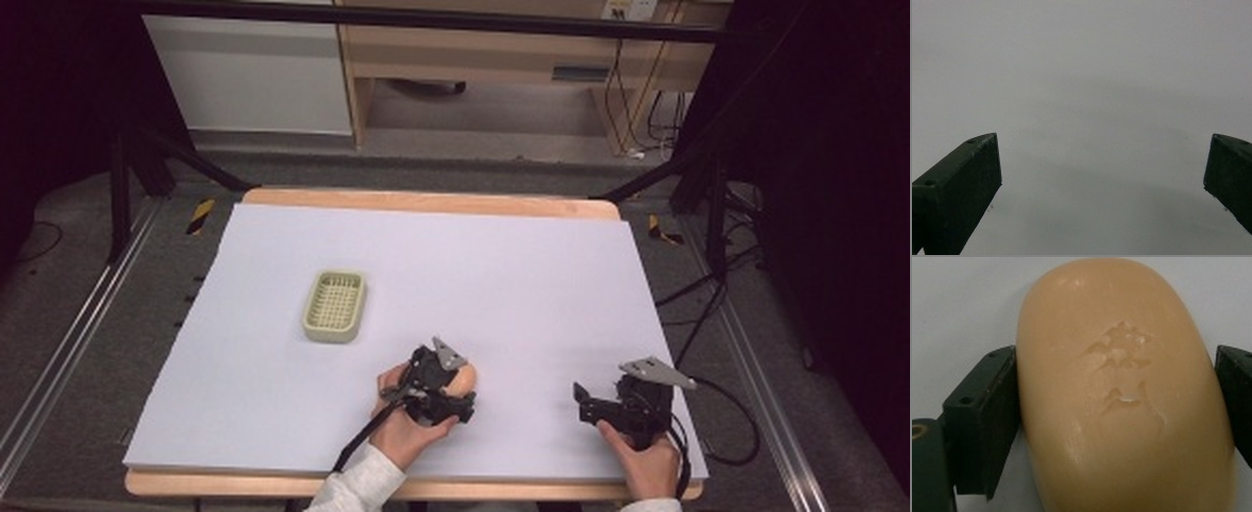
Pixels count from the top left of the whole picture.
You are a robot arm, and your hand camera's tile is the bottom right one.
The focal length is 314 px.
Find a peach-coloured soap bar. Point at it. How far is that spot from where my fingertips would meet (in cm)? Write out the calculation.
Where the fingertips would meet: at (1111, 369), depth ≈ 11.4 cm
Peach-coloured soap bar: at (1125, 393), depth ≈ 7.6 cm
Ahead = object depth - fingertip depth = 7.6 - 11.4 = -3.8 cm
Right of the fingertips ≈ 0.0 cm
Down from the fingertips ≈ 0.3 cm
Total distance = √(ahead² + right² + down²) = √((-3.8)² + 0.0² + 0.3²) = 3.8 cm
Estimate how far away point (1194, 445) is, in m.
0.074
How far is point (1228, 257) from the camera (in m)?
0.129
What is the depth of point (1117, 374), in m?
0.077
